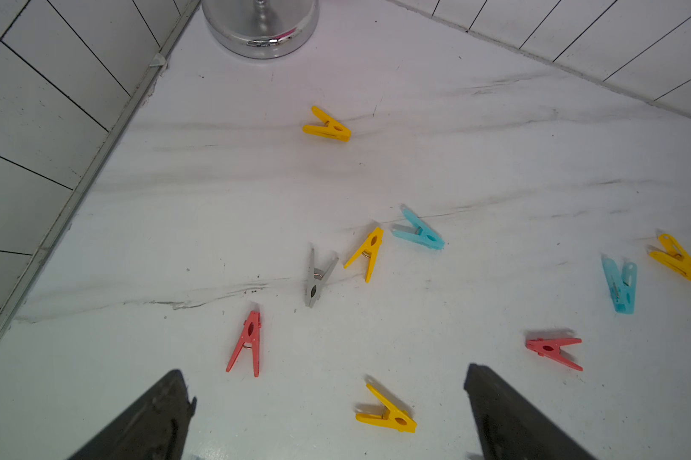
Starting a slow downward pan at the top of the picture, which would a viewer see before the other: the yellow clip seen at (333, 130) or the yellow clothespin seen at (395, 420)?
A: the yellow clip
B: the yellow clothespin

A

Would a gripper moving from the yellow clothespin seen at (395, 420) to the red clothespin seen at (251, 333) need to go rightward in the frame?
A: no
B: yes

A

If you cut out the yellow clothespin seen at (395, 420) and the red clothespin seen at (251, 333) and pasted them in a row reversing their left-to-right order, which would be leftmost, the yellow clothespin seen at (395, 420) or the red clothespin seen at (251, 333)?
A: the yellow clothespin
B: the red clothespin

A

